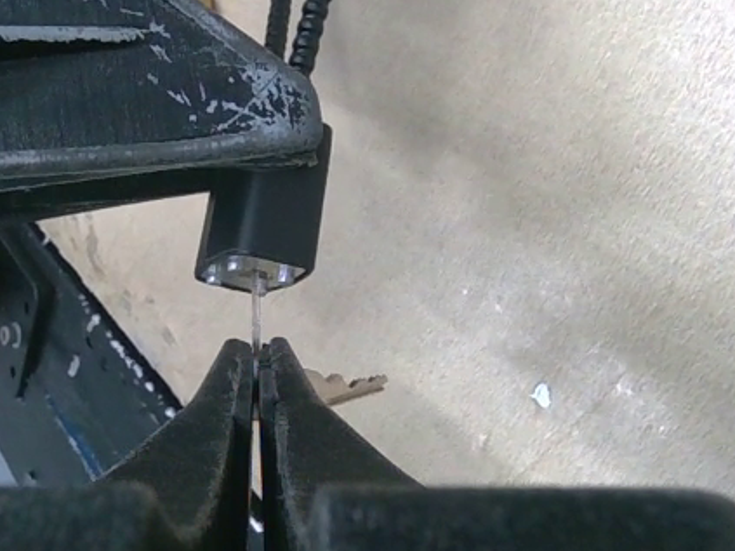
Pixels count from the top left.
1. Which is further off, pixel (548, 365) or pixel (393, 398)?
Pixel (393, 398)
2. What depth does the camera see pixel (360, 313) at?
22.5 centimeters
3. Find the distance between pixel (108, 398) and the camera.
32.7 centimeters
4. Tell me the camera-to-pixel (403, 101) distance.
21.1 centimeters
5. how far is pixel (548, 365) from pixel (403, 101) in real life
8.1 centimeters
